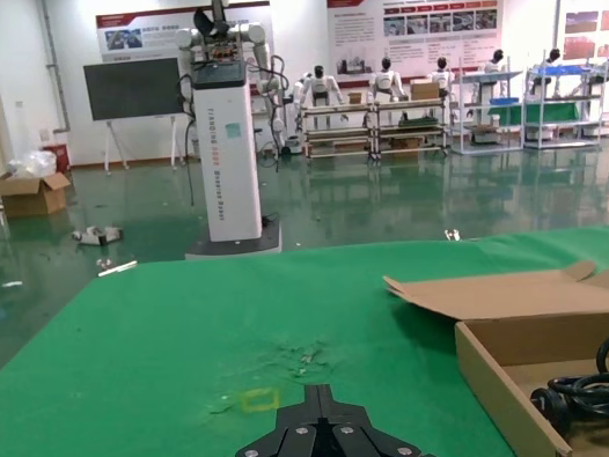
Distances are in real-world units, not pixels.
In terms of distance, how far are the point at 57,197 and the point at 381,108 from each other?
13.086 feet

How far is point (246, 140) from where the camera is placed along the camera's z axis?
2611 millimetres

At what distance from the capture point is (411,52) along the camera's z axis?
21.325 ft

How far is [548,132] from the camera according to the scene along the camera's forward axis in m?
5.982

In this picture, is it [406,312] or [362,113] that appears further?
[362,113]

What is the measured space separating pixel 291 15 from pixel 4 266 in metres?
4.925

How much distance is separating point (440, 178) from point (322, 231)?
6.268ft

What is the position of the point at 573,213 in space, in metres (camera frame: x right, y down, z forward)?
(2.056, -0.115, 3.536)

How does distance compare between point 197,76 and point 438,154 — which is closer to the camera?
point 197,76

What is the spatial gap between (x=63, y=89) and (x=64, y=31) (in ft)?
2.668

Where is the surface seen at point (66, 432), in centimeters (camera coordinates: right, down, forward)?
(-23.5, 20.1, 43.4)

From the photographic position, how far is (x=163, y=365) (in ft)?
1.764

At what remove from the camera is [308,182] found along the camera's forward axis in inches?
191.97

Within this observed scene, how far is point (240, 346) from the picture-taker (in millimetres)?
568

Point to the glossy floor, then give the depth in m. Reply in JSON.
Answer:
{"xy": [58, 292], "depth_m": 2.851}

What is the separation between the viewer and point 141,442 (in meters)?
0.417

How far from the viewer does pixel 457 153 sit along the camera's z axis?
5805 millimetres

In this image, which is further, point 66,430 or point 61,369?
point 61,369
